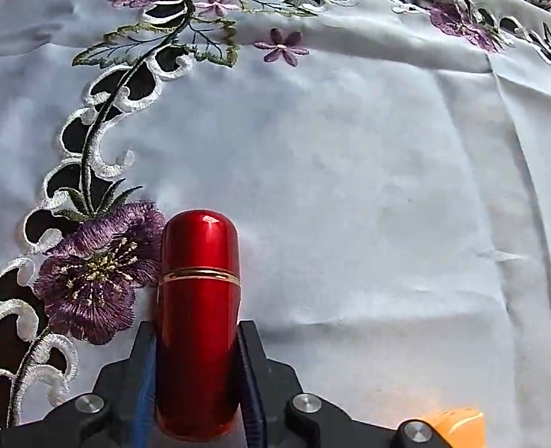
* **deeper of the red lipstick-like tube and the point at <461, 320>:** point at <461, 320>
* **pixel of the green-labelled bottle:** Can't see any green-labelled bottle
